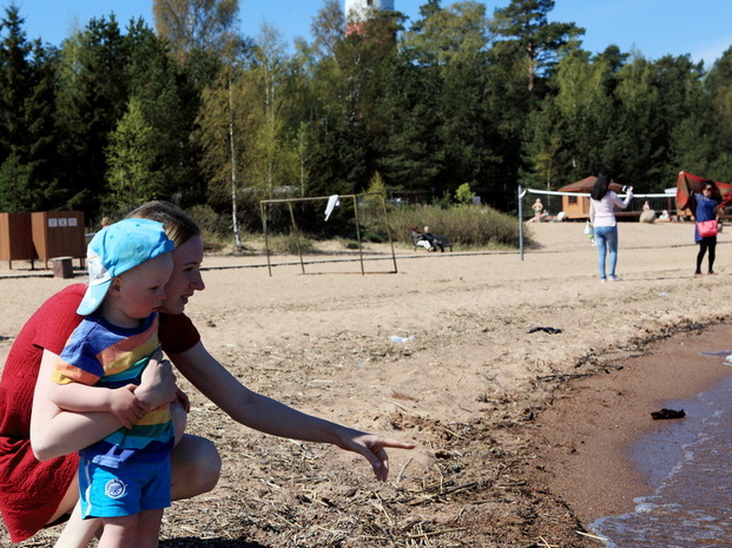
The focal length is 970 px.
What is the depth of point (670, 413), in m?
7.088
